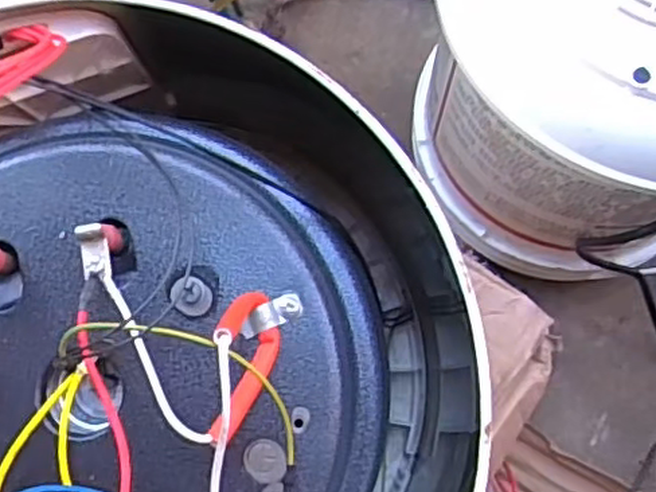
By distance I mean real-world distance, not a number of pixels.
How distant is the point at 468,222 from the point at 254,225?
374mm

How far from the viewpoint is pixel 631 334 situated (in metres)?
0.662

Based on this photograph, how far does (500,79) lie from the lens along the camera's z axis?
1.336ft

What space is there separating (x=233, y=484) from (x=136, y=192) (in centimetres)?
11.0

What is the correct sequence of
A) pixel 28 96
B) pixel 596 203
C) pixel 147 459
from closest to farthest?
pixel 147 459
pixel 28 96
pixel 596 203

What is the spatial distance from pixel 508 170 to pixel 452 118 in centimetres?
5.6

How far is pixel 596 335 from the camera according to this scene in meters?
0.656

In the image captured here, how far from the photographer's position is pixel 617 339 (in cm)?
66.1

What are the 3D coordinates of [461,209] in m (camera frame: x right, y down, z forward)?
(0.108, -0.031, 0.615)

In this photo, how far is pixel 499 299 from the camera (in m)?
0.473

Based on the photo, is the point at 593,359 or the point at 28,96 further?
the point at 593,359

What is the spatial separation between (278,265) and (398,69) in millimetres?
480

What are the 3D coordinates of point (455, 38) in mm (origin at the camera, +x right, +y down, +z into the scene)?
(70, -116, 416)

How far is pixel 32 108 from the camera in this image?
306 millimetres

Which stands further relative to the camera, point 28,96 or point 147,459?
point 28,96

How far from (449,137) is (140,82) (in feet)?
0.909

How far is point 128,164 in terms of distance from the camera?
274 millimetres

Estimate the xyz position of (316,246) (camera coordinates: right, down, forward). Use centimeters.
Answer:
(-0.5, 0.0, 28.5)

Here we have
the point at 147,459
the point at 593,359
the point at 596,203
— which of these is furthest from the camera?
the point at 593,359

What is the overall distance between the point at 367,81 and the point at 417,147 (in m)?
0.109

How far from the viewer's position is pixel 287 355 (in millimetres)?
267

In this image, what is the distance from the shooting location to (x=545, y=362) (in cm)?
46.3

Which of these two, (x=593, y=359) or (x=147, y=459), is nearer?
(x=147, y=459)
